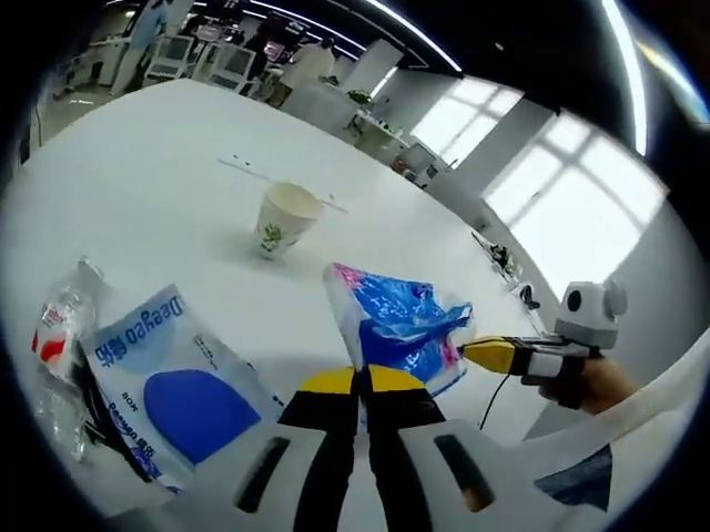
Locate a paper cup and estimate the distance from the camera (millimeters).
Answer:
[283,220], 235 millimeters

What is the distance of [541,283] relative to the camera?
1.702m

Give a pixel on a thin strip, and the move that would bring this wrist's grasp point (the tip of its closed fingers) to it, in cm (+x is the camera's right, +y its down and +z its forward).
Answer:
(245,170), offset (-21.3, -22.3, 24.4)

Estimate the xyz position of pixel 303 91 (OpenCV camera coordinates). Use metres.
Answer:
(-0.387, -1.127, 1.193)

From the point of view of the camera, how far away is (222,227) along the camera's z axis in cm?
26.0

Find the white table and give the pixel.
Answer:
(144, 156)

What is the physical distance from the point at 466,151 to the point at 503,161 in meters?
0.728

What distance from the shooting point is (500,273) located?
1147mm

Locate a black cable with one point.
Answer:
(110, 438)

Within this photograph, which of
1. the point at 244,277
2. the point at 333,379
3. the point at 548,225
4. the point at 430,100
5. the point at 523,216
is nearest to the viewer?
the point at 333,379

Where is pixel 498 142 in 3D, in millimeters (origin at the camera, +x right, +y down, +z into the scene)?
(1761, -1571, 2361)

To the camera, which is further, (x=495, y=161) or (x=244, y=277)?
(x=495, y=161)

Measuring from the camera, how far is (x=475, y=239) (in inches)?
48.62

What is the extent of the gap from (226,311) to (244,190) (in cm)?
22.1

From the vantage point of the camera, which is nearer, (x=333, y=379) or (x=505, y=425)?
(x=333, y=379)

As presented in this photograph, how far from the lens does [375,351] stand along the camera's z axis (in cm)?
12.3

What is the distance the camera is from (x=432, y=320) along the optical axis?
17.4cm

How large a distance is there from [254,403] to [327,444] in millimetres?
131

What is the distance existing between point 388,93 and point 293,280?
20.628 feet

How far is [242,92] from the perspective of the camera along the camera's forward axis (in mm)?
1694

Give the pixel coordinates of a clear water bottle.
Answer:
(56,333)

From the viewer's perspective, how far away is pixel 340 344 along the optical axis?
0.855 feet
